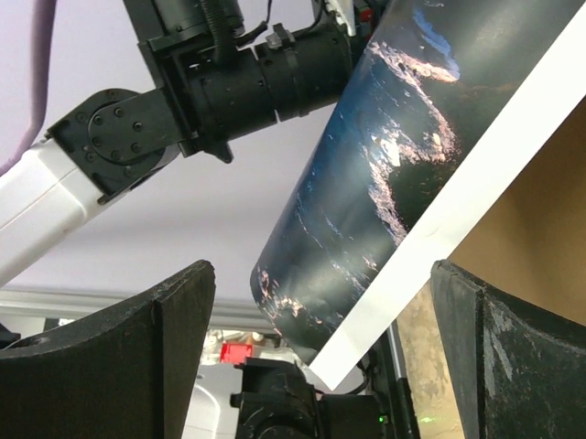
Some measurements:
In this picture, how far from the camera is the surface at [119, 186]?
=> Somewhere near 278 mm.
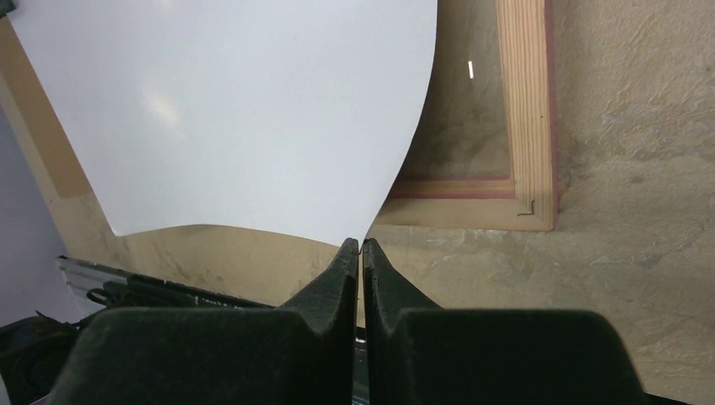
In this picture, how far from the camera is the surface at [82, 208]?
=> Somewhere near 502 mm.
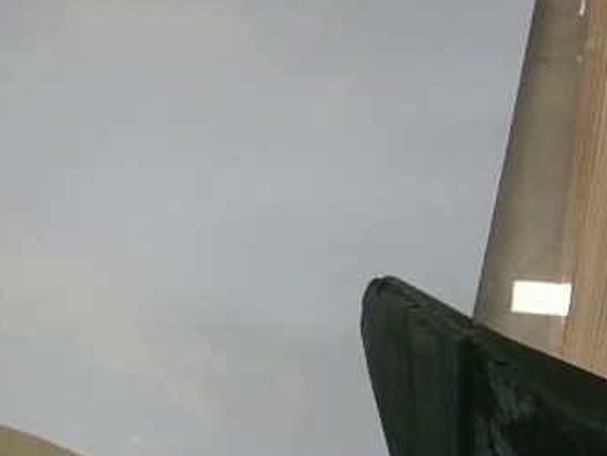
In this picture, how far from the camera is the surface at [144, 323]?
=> Somewhere near 318 mm.
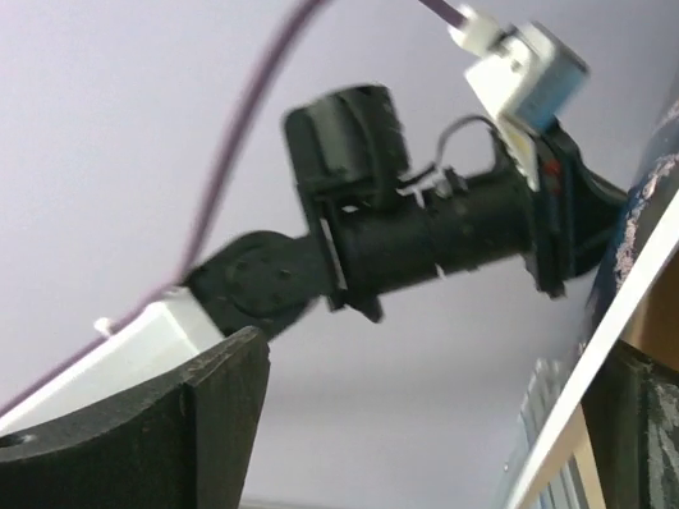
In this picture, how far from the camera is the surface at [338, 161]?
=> Somewhere near 321 mm.
